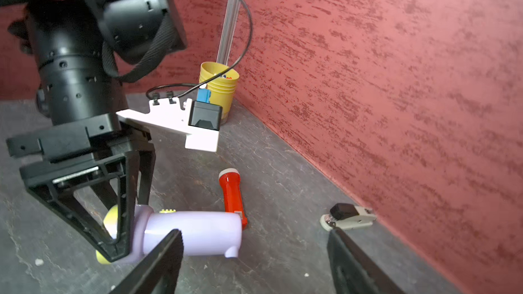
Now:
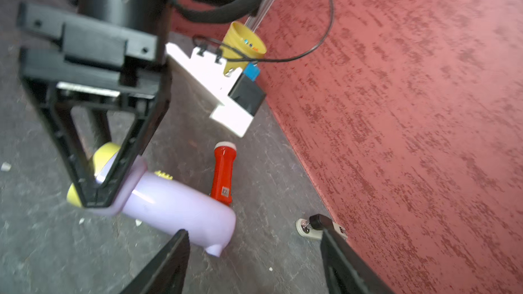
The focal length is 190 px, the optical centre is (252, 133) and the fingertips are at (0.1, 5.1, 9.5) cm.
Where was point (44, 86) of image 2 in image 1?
[45, 187]
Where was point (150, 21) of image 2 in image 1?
[105, 100]
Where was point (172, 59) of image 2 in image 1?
[132, 120]
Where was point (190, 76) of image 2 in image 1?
[154, 125]
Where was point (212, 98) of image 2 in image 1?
[180, 133]
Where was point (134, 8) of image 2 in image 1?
[88, 98]
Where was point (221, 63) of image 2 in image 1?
[175, 101]
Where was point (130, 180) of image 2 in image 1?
[138, 225]
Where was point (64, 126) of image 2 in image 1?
[71, 209]
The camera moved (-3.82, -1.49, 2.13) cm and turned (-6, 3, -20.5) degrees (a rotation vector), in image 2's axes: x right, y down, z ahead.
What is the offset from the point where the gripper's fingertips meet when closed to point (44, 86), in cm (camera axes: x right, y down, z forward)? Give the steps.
Same point in image 1: (45, 187)
Lens distortion: small
Corrected for the turn = (45, 187) rotated by (6, -3, 20.5) degrees = (20, 88)
Shift in x = 20 - 44 = -24 px
Pixels from centre = 20 - 252 = -232 px
Depth = (focal length × move right - pixels from centre × move ahead) / shift = (190 × (-3.82) - (-232) × 2.13) / (-24) = (-725.8 - (-494.16)) / (-24) = -231.64 / (-24) = 9.7 cm
Right of the camera ≈ -10.6 cm
Down from the camera ≈ -2.2 cm
Offset = (right, down, depth) - fingertips = (-10.6, -2.2, 9.7) - (0.1, 5.1, 9.5) = (-10.7, -7.3, 0.2) cm
Between the fingers? no
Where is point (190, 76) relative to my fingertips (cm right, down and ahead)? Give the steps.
Same point in image 1: (154, 125)
Lens distortion: small
Corrected for the turn = (154, 125) rotated by (6, -3, 20.5) degrees = (152, 67)
Shift in x = 152 - 190 = -38 px
Pixels from centre = 152 - 252 = -100 px
Depth = (focal length × move right - pixels from centre × move ahead) / shift = (190 × (-3.82) - (-100) × 2.13) / (-38) = (-725.8 - (-213)) / (-38) = -512.8 / (-38) = 13.5 cm
Right of the camera ≈ -4.4 cm
Down from the camera ≈ -3.8 cm
Offset = (right, down, depth) - fingertips = (-4.4, -3.8, 13.5) - (0.1, 5.1, 9.5) = (-4.5, -8.9, 4.0) cm
Between the fingers? no
